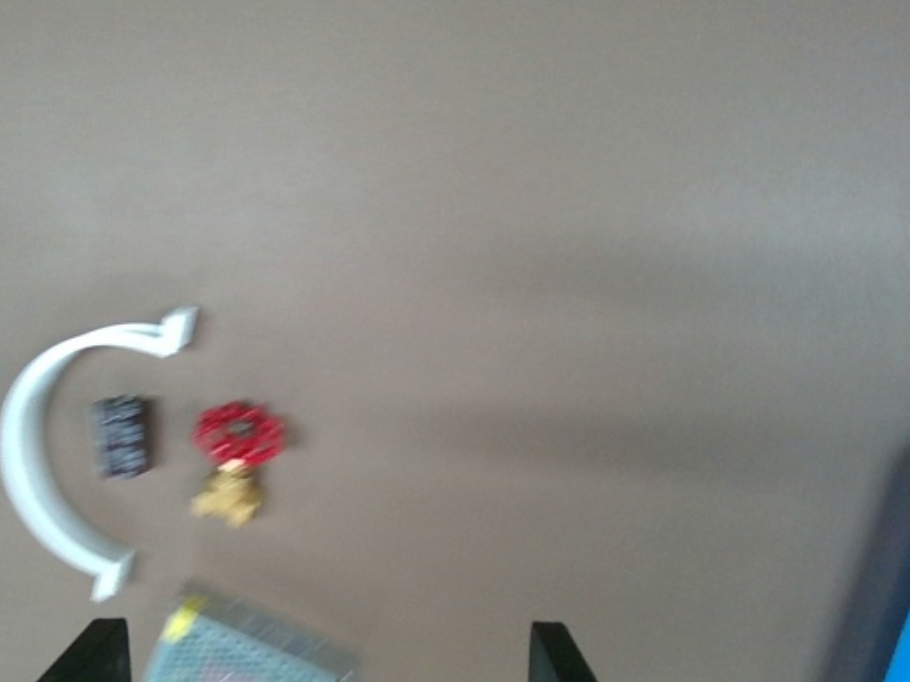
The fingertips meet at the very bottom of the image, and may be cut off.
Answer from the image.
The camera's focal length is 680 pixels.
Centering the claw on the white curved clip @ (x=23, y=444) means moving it 8.4 in to the left and 0.4 in up.
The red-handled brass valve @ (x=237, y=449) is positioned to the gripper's left.
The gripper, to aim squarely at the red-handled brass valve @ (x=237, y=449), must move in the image up.
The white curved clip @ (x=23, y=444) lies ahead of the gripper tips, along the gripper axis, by 10.7 in.
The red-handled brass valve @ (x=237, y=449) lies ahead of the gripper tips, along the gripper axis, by 9.0 in.
